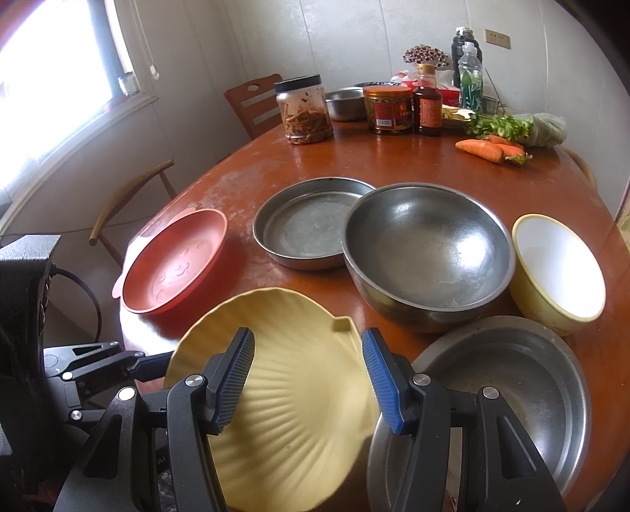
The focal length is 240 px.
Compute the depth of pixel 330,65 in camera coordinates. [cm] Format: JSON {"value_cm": 91.5}
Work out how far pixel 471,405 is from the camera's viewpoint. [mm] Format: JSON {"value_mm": 62}
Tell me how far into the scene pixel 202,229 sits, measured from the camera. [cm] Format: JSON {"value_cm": 28.4}
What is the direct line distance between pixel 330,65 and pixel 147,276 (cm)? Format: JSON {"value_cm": 127.5}
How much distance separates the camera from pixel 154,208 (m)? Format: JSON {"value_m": 0.924}
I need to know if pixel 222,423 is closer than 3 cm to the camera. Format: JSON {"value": false}
